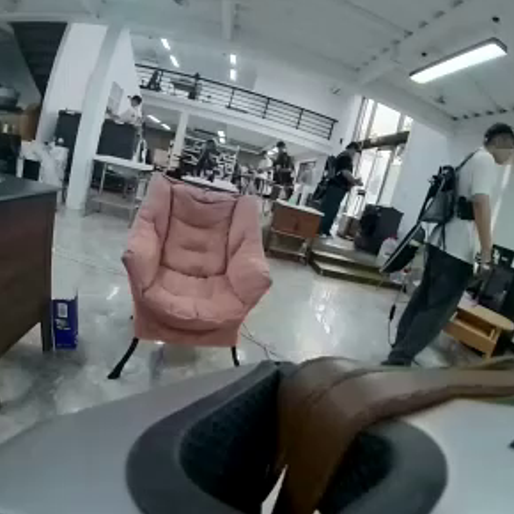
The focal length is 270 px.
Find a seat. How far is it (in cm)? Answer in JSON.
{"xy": [195, 266], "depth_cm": 133.3}
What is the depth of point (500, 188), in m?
2.929
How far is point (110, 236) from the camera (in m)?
2.598
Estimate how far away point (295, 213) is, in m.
3.483
